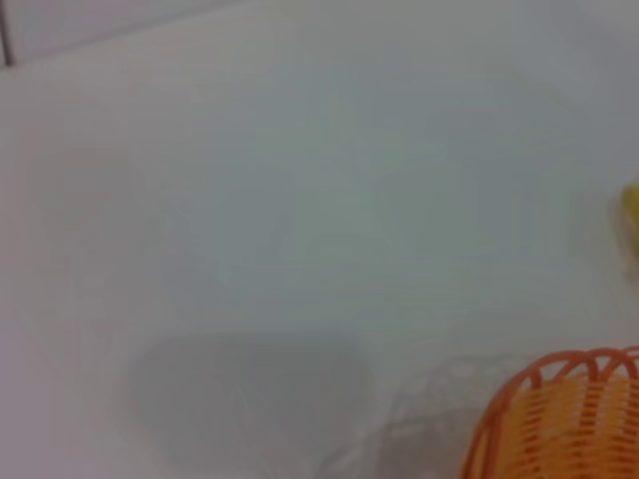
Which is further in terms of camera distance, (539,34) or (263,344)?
(539,34)

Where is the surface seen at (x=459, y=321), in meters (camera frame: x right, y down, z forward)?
(0.075, 0.041, 0.313)

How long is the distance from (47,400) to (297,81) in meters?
0.26

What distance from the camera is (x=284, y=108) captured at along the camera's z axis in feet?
1.27

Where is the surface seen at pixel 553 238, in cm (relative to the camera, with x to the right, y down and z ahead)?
(14.5, -0.3, 36.8)

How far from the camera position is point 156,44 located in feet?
1.31

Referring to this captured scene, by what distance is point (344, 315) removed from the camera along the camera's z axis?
299 mm

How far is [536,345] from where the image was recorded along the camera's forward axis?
1.030 feet

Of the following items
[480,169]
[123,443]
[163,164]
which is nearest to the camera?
[123,443]

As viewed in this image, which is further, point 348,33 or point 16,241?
point 348,33

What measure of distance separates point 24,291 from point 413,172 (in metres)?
0.23

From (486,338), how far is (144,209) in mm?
187

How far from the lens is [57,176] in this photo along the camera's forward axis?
0.31 m

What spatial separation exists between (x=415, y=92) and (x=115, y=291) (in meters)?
0.26

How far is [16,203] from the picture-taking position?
0.30 meters

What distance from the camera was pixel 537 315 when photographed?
1.073 feet

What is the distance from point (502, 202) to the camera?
378 millimetres

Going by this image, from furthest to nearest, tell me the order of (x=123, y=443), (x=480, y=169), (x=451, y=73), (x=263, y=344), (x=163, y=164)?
(x=451, y=73) > (x=480, y=169) > (x=163, y=164) > (x=263, y=344) > (x=123, y=443)

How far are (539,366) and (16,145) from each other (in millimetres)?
286

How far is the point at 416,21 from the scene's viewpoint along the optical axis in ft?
1.61

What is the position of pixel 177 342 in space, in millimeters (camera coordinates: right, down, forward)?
(-60, 45, 271)

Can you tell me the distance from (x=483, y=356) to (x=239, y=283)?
126mm

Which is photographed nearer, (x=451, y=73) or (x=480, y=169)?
(x=480, y=169)
